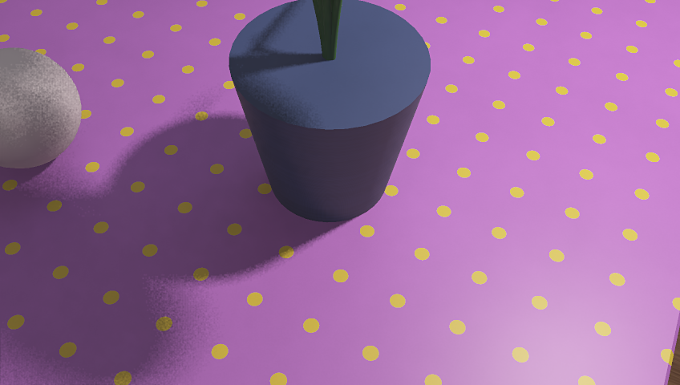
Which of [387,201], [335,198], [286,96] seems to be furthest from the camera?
[387,201]

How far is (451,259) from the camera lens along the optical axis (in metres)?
0.37

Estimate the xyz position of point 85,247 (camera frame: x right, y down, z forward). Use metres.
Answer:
(-0.136, 0.029, 0.370)

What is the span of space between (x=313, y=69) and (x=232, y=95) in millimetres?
128

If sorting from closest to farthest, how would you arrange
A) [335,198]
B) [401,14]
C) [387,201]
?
[335,198]
[387,201]
[401,14]

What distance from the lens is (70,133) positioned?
0.39m

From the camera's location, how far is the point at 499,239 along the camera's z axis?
1.244ft

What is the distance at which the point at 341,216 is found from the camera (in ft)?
1.24

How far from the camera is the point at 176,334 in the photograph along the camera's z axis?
0.34 metres

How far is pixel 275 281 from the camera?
14.14 inches

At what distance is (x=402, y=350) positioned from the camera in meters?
0.34

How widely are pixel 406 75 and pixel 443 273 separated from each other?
0.349 ft

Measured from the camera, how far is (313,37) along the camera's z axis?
13.65 inches

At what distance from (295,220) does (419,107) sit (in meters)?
0.12

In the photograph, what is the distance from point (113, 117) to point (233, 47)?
13.0cm

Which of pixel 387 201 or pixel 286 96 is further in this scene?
pixel 387 201

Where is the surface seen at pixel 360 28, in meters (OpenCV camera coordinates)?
(0.010, -0.083, 0.352)

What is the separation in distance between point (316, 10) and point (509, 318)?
0.18 meters

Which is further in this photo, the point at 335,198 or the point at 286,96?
the point at 335,198

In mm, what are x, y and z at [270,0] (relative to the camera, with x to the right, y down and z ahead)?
(-51, -141, 511)

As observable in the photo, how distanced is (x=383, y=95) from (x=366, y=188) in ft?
0.20

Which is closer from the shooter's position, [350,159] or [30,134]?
[350,159]

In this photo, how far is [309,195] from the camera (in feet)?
1.18
